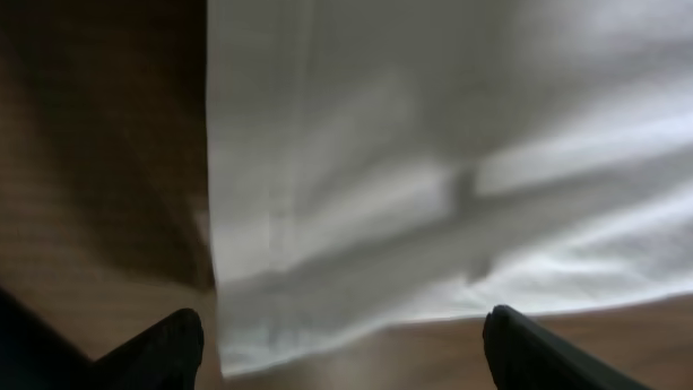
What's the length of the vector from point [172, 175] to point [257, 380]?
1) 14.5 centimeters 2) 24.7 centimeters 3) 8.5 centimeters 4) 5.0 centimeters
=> 3)
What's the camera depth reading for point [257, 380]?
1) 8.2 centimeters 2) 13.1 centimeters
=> 2)
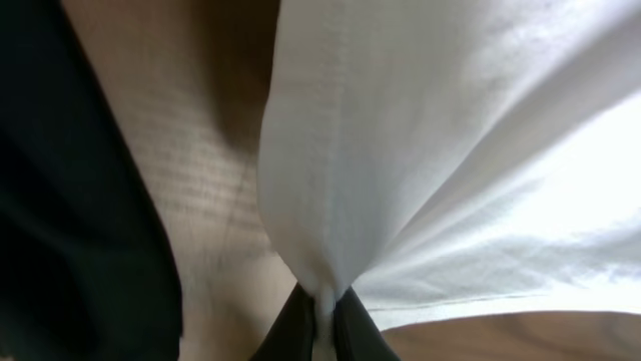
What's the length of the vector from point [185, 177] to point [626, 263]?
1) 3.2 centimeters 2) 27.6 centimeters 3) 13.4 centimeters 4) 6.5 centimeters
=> 2)
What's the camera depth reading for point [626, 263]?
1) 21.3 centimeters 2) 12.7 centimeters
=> 1)
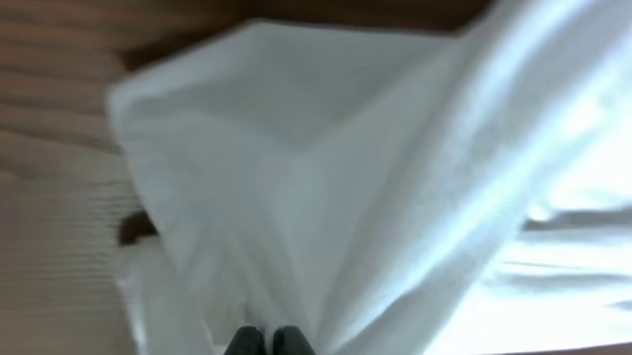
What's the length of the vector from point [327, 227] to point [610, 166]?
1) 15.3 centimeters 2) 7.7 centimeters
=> 1)
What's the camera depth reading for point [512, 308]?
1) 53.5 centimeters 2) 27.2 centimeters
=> 2)
